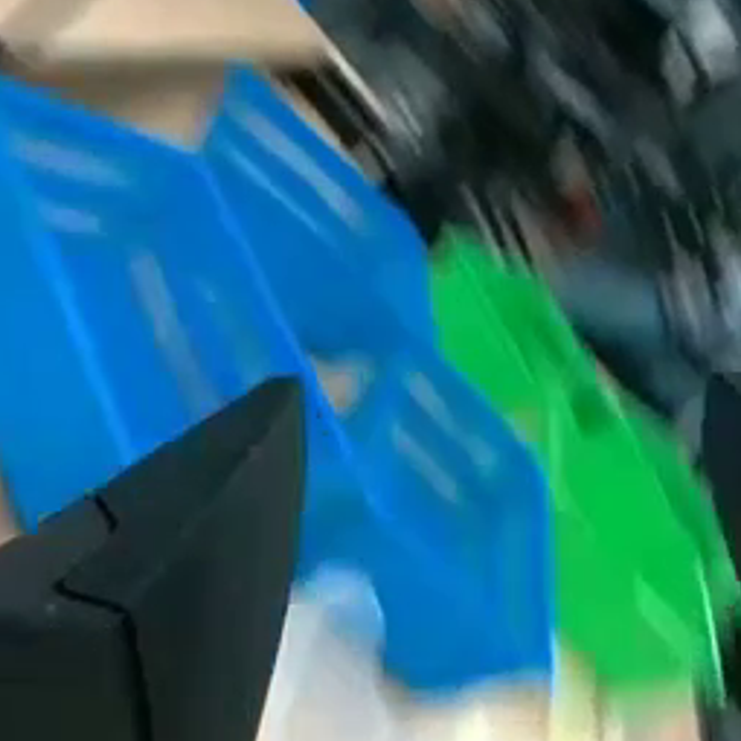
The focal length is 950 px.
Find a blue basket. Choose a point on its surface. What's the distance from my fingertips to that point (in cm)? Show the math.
Where the fingertips would meet: pixel (506, 418), depth ~ 11.0 cm
Blue basket: pixel (315, 248), depth ~ 46.8 cm
Forward = object depth - fingertip depth = 46.8 - 11.0 = 35.8 cm
Right of the fingertips ~ -6.1 cm
Down from the fingertips ~ -2.2 cm
Straight-line distance = sqrt(forward**2 + right**2 + down**2) = sqrt(35.8**2 + (-6.1)**2 + (-2.2)**2) = 36.4 cm
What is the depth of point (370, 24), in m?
2.371
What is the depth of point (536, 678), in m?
0.365
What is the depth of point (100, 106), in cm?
48.5
